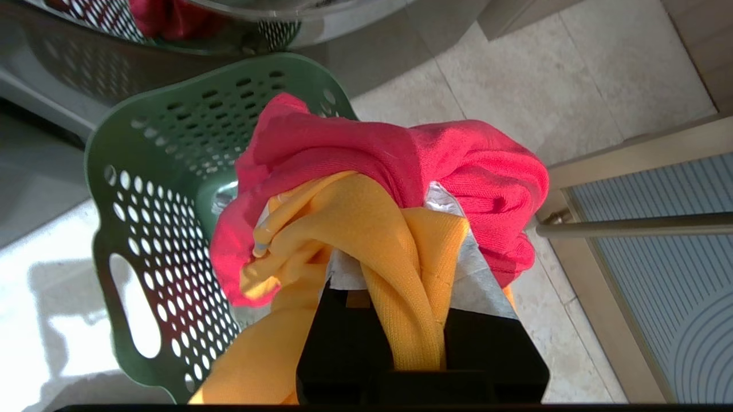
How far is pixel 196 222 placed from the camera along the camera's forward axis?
0.62 m

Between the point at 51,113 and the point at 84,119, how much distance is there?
0.03m

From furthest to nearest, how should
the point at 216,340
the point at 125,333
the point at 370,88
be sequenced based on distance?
the point at 370,88 > the point at 216,340 > the point at 125,333

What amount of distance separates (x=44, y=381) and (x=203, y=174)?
434mm

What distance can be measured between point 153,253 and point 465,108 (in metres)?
0.70

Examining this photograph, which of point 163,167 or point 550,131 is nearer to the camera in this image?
point 163,167

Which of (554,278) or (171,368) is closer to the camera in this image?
(171,368)

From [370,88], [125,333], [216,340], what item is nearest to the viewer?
[125,333]

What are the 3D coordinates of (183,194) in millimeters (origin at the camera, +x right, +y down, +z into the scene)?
(-300, -21, 597)

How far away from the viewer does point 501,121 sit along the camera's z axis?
866 mm

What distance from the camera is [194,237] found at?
0.57 metres

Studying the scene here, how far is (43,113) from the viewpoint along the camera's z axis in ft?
1.26

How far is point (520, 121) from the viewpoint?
874 millimetres

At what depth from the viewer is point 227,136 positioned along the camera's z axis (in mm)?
548

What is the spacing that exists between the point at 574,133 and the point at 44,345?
1.16 metres

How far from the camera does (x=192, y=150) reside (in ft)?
1.77

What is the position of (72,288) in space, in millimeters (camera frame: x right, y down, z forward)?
(-514, 141, 633)

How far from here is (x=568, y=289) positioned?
83.0cm

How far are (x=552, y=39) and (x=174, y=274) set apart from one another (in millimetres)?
979

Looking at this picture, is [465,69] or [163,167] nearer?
[163,167]

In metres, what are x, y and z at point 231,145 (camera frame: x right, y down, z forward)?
(-0.218, -0.097, 0.583)

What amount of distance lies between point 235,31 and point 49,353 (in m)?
0.63

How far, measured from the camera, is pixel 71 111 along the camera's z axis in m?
0.39
